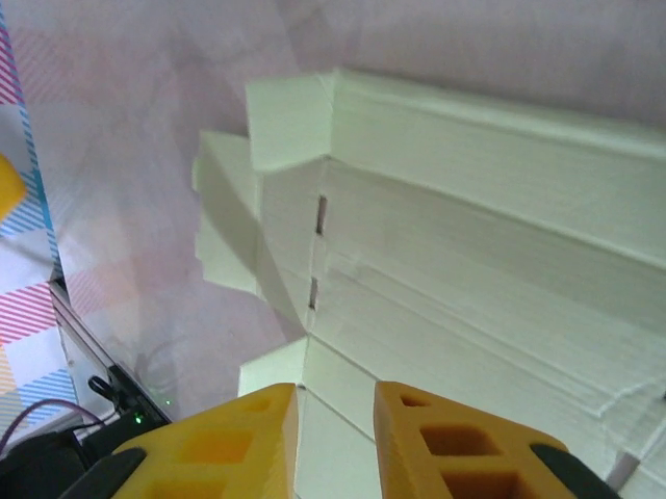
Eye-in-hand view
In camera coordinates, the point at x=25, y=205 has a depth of 56.9 centimeters.
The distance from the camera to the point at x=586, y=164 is 12.1 centimeters.
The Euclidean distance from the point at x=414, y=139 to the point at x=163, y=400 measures 39.4 centimeters.
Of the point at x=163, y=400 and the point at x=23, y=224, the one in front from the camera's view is the point at x=163, y=400.
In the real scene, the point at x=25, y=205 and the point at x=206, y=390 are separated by 43.1 centimeters, point to point.
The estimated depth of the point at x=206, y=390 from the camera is 34.8 centimeters.
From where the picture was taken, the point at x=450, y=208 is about 15.4 centimeters away.
